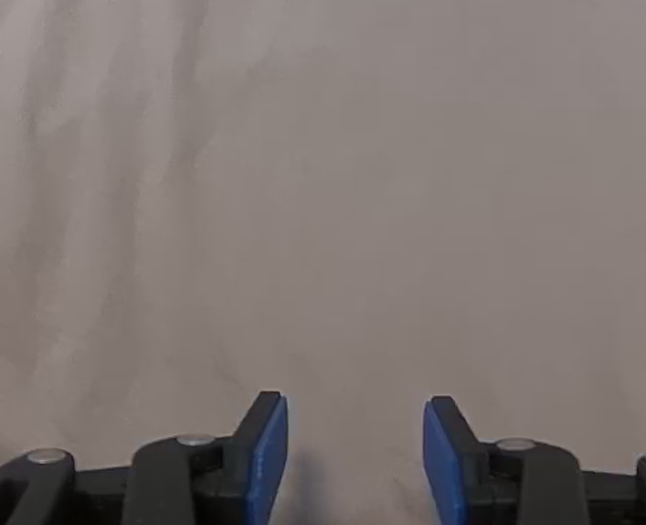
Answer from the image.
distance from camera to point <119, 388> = 21.6 cm.
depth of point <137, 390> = 21.5 cm.
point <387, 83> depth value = 23.9 cm.
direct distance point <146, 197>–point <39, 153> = 5.4 cm.
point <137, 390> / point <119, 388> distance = 0.7 cm.
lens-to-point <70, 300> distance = 22.8 cm.
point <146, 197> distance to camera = 23.6 cm.
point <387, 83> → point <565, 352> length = 11.2 cm.
